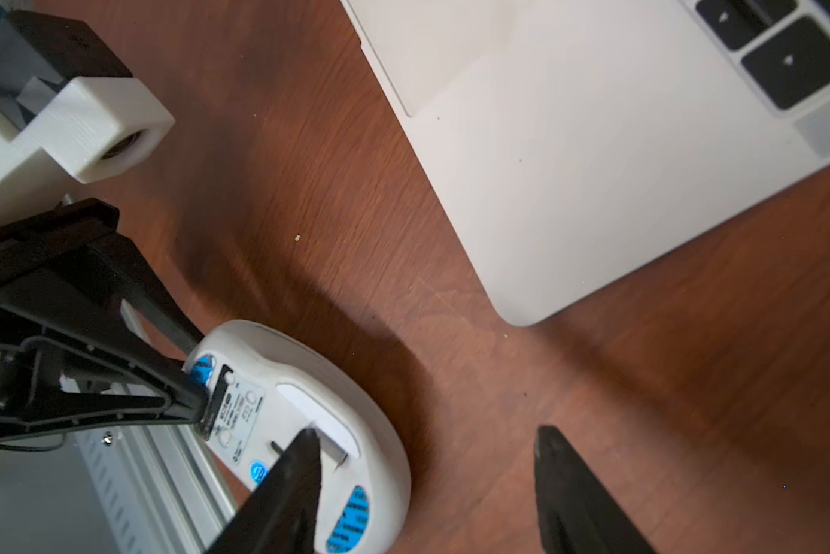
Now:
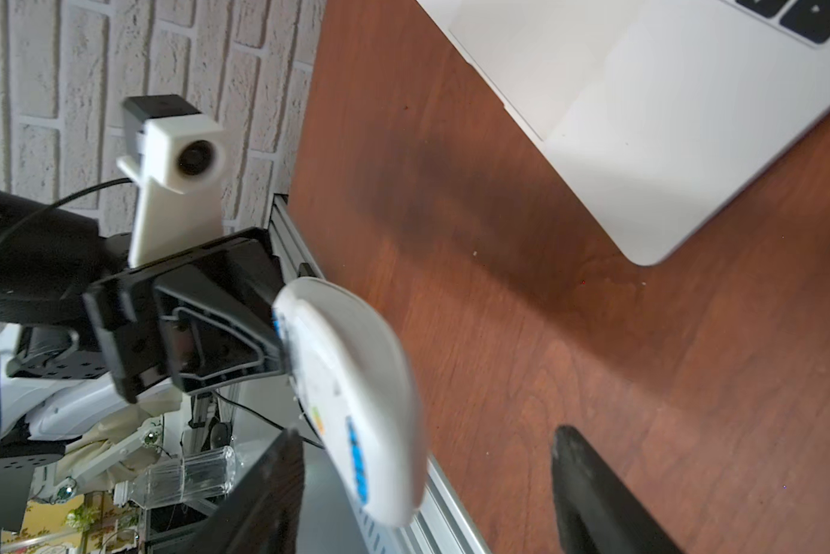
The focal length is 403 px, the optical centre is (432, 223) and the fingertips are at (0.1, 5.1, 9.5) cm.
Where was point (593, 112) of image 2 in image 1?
[482, 100]
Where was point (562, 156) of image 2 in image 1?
[431, 146]
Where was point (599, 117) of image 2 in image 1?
[489, 110]
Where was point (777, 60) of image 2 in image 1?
[727, 115]
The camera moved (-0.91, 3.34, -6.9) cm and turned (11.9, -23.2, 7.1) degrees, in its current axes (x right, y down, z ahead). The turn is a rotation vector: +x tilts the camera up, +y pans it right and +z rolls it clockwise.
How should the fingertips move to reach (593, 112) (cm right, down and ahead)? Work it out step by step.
Match in image 1: (482, 100)
Lens distortion: small
Without the rotation = (482, 100) rotated by (-11.9, 23.2, -7.1) degrees = (647, 161)
Disparity in x = 647 - 593 = 54 px
Pixels from centre = 647 - 432 = 215 px
Depth = (focal length × move right - pixels from centre × move ahead) / disparity = (403 × (-0.91) - 215 × (-6.9)) / 54 = (-366.73 - (-1483.5)) / 54 = 1116.77 / 54 = 20.7 cm
Right of the camera ≈ 8.2 cm
Down from the camera ≈ -5.3 cm
From the fingertips = (right, down, depth) - fingertips = (8.2, -5.3, 20.7) - (0.1, 5.1, 9.5) = (8.1, -10.4, 11.2) cm
If I closed now, would that point be between the fingertips? no
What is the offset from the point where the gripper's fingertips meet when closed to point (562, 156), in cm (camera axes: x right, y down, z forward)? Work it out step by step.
Match in image 1: (431, 146)
Lens distortion: small
Without the rotation = (431, 146) rotated by (-11.9, 23.2, -7.1) degrees = (597, 219)
Disparity in y = 219 - 156 = 63 px
Pixels from centre = 219 - 223 = -4 px
Depth = (focal length × move down - pixels from centre × move ahead) / disparity = (403 × 3.34 - (-4) × (-6.9)) / 63 = (1346.02 - 27.6) / 63 = 1318.42 / 63 = 20.9 cm
Right of the camera ≈ 6.8 cm
Down from the camera ≈ -3.3 cm
From the fingertips = (right, down, depth) - fingertips = (6.8, -3.3, 20.9) - (0.1, 5.1, 9.5) = (6.7, -8.4, 11.4) cm
If I closed now, would that point be between the fingertips? no
